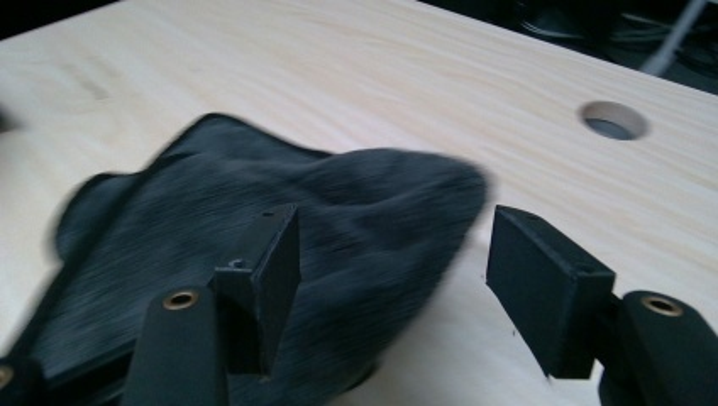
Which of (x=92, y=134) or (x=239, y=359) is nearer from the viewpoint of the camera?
(x=239, y=359)

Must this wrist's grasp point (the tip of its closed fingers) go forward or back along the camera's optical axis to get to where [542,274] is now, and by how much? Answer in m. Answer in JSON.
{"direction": "back", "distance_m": 0.035}

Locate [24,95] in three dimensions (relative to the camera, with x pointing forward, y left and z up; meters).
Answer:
(0.337, 0.307, 0.099)

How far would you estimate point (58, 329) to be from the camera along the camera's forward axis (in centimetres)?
17.9

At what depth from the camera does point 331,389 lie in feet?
0.486

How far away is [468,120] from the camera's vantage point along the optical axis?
0.292 metres

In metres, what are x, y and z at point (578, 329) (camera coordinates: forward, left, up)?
(0.071, -0.043, -0.025)

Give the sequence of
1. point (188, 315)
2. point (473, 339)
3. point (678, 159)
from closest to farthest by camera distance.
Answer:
point (188, 315), point (473, 339), point (678, 159)

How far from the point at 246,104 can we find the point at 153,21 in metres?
0.224

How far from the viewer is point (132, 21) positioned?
1.412 ft

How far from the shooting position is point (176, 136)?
276 millimetres

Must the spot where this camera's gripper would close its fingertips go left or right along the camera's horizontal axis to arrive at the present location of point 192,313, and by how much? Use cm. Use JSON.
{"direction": "left", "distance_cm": 3.7}

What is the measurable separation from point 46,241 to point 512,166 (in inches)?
12.26

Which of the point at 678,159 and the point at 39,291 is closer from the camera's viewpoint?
the point at 39,291

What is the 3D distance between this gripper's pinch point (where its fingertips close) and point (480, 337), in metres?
0.108

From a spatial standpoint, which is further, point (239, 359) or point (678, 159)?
point (678, 159)

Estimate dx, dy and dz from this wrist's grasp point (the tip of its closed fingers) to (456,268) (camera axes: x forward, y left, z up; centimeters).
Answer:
(9.8, -4.7, -3.1)

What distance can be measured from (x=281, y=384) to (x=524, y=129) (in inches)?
9.74

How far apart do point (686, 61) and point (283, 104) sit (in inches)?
80.23

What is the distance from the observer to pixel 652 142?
10.61 inches

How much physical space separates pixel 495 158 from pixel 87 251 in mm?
262

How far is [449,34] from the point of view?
38.3 cm

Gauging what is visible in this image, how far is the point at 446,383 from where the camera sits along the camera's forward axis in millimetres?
172

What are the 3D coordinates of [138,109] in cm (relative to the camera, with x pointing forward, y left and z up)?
(31.7, 19.1, 8.1)

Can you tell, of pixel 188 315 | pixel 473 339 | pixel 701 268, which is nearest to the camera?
pixel 188 315

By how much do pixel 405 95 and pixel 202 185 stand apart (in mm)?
187

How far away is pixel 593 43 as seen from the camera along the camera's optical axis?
5.098 ft
